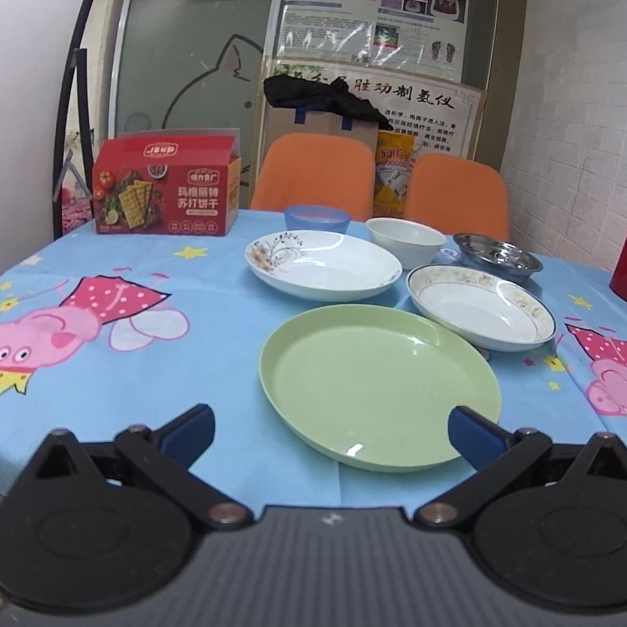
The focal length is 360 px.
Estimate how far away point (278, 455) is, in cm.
20.1
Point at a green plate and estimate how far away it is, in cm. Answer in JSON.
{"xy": [379, 381], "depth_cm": 27.3}
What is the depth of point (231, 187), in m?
0.515
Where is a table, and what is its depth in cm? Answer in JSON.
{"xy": [208, 347], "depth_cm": 27.9}
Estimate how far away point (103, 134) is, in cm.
134.3
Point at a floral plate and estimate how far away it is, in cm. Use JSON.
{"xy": [324, 265], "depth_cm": 45.4}
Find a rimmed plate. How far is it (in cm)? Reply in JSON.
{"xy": [481, 306], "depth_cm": 40.8}
